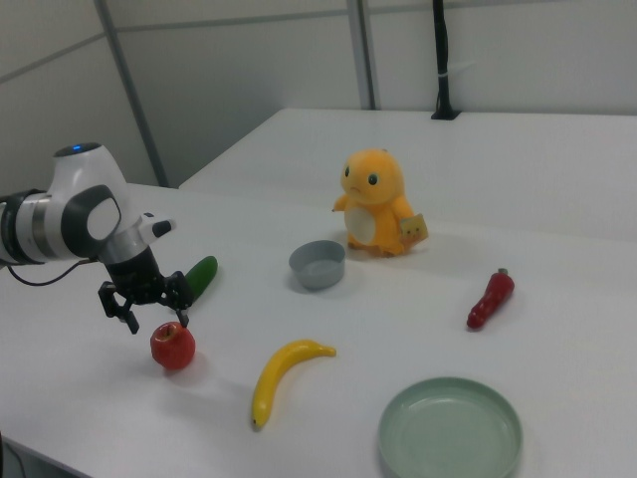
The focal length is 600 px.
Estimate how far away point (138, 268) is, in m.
0.954
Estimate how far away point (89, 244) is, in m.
0.818
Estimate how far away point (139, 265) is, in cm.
95.4
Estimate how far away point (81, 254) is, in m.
0.821
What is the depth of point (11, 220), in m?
0.814
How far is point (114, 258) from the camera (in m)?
0.926
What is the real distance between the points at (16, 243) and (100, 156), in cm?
16.3
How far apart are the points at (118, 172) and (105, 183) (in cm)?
3.8
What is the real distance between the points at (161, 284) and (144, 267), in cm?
4.7
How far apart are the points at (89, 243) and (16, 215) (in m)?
0.103
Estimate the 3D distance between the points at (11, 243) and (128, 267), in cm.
17.8
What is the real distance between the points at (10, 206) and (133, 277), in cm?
21.1
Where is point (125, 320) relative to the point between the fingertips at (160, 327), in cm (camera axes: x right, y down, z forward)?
-5.5, -1.5, -1.9
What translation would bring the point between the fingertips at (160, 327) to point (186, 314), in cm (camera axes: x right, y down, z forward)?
5.0, -2.5, -2.2
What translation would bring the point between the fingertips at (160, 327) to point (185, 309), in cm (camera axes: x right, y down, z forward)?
4.8, -3.4, -2.2
